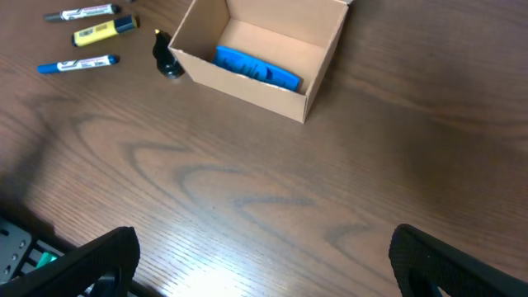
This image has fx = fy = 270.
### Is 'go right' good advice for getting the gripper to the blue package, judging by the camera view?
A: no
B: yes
A

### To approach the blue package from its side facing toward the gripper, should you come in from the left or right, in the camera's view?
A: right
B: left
A

